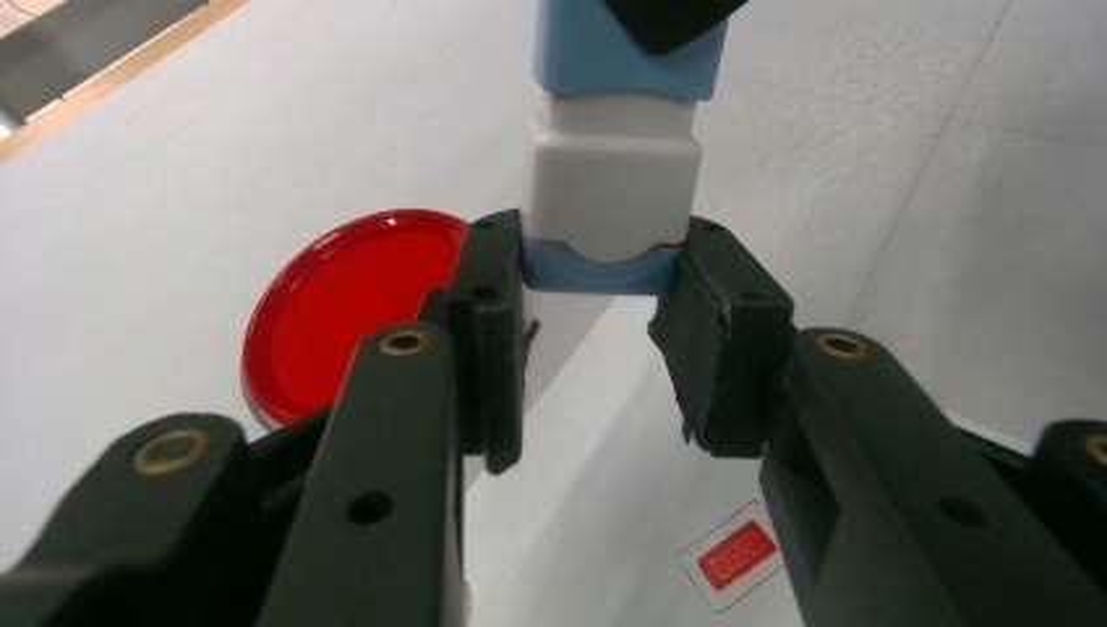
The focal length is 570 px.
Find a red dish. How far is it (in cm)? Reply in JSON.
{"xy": [343, 306], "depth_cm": 16.3}
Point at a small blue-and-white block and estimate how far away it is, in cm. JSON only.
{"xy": [614, 168], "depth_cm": 9.4}
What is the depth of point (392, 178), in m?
0.21
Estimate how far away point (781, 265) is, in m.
0.15
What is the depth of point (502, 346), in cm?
7.6
